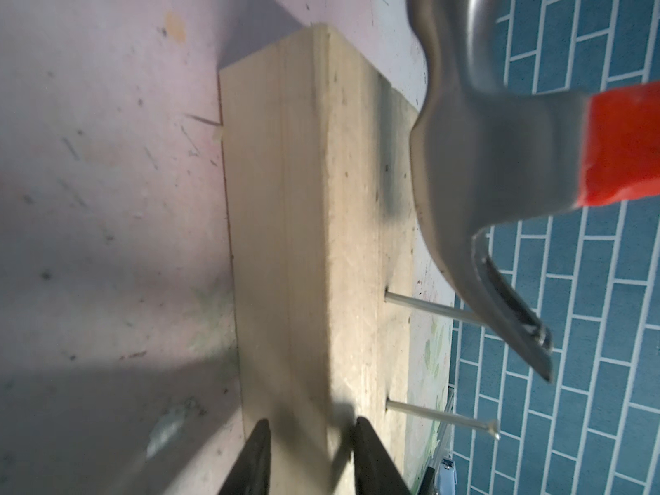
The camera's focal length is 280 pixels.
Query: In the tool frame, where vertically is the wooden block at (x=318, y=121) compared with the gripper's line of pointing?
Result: 8.7 cm up
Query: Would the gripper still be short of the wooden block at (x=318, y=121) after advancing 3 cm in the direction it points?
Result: No
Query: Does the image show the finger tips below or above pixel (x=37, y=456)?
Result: Above
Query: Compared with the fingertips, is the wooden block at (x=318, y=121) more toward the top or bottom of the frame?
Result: Top
